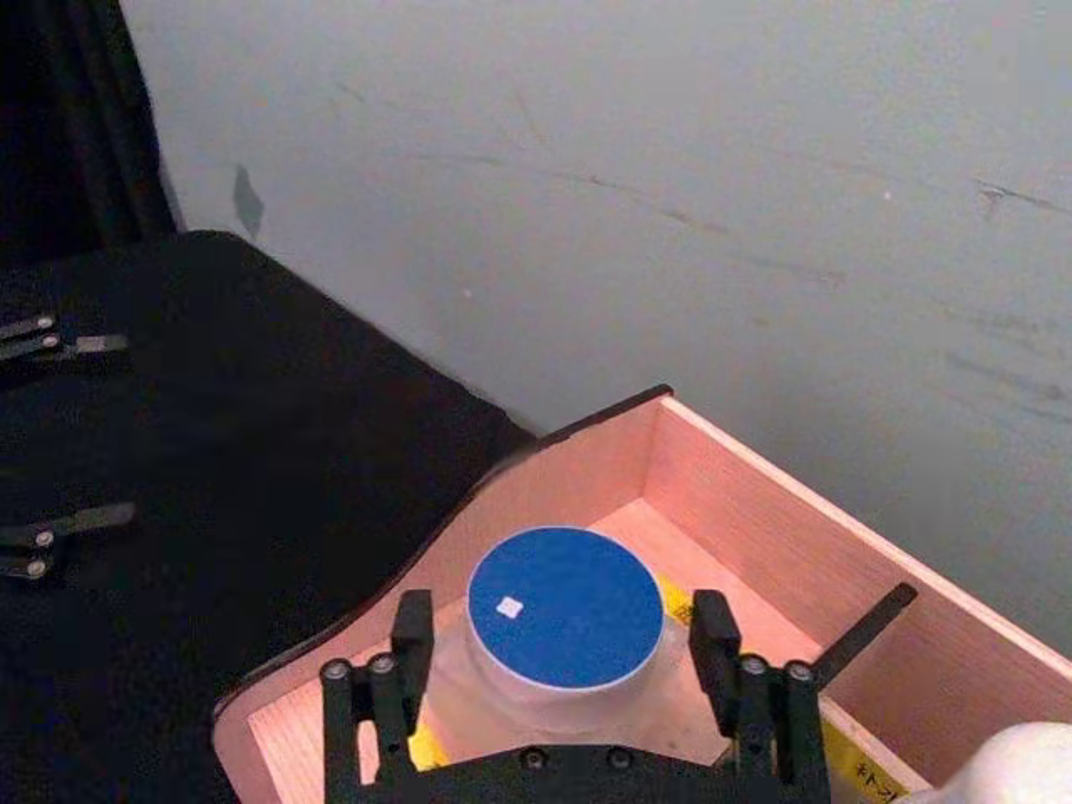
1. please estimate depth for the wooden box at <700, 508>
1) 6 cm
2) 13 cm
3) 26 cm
3
